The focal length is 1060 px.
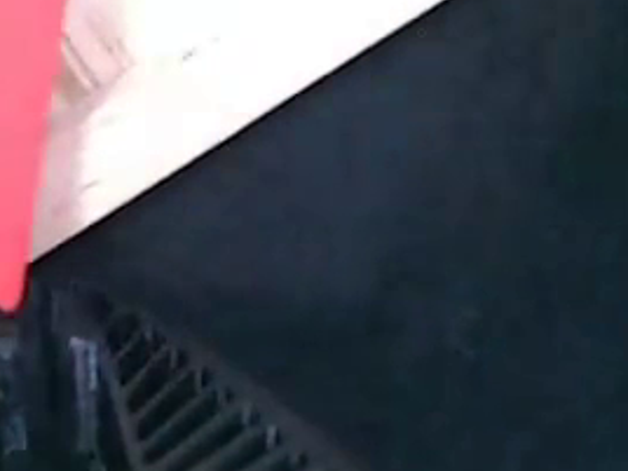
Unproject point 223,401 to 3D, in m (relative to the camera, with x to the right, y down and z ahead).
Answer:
(-0.009, 0.016, 0.106)

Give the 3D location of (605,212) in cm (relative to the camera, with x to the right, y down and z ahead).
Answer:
(3.5, -0.3, 13.8)

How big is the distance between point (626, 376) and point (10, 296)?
0.081 m

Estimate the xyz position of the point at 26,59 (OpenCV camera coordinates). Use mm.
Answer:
(-29, -18, 104)

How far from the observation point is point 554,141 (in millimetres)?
132

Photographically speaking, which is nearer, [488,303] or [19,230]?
[19,230]

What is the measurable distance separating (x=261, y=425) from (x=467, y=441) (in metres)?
0.049

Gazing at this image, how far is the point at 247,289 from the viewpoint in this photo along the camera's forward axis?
0.423 feet

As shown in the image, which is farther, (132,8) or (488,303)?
(488,303)

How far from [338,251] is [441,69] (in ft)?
0.081

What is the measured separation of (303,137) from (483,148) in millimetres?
22

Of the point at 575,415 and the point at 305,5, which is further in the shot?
the point at 575,415

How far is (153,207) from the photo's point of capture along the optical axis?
12.2cm

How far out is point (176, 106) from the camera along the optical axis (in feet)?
0.372

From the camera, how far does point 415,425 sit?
142 mm

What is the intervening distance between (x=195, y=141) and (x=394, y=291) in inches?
1.34

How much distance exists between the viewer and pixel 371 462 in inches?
5.62

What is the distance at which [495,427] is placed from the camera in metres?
0.145

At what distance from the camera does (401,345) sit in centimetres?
13.7

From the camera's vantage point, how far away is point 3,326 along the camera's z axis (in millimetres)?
114
